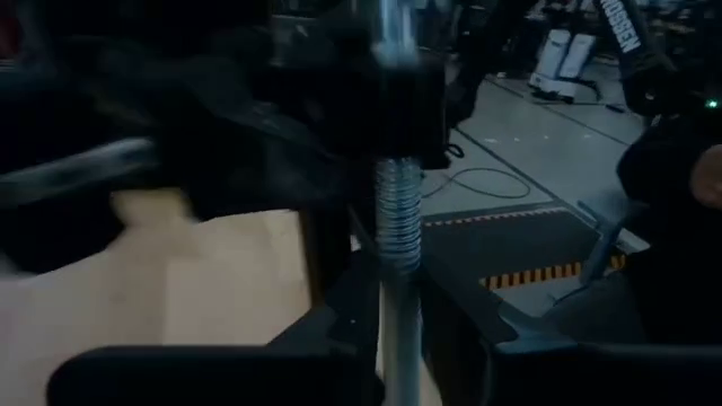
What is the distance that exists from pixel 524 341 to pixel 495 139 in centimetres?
339.9

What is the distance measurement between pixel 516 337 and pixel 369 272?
0.04 meters

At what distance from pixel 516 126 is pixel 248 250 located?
356.3 cm

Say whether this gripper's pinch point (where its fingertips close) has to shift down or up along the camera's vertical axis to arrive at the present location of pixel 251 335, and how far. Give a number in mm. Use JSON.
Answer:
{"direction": "down", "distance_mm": 115}

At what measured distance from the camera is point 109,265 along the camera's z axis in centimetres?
43.2

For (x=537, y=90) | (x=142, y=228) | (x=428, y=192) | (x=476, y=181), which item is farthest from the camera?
(x=537, y=90)

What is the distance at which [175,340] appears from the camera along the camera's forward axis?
0.36m

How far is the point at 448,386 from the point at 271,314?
35.7 centimetres

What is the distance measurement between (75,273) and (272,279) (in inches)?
8.79

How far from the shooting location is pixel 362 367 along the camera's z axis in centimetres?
6.0

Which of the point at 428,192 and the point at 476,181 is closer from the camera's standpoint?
the point at 428,192

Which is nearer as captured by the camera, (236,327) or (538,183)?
(236,327)

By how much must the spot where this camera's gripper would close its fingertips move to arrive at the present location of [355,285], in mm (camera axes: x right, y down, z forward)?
(-12, -1, -28)

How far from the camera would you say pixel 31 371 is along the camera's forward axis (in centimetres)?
31.9

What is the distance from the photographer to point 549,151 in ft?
10.16

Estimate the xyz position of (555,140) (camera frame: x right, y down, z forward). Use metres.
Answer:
(1.781, -0.610, 3.363)

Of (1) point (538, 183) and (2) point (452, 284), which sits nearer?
(2) point (452, 284)

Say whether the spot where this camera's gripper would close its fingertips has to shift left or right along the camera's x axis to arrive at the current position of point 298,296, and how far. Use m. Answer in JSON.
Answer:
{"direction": "left", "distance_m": 0.087}

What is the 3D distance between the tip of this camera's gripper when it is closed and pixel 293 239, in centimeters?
42.1

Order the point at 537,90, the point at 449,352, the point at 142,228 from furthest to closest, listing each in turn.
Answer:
1. the point at 537,90
2. the point at 142,228
3. the point at 449,352

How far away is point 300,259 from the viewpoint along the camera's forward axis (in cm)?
48.4

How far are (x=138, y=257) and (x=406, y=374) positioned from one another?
45.4cm

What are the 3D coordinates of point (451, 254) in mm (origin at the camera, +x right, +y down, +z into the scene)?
(425, 232, 1758)

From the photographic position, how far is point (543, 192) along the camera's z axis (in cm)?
245.5

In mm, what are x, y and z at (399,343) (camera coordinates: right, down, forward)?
(10, 38, 100)

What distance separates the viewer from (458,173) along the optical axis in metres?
2.56

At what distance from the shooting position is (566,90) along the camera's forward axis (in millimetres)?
4416
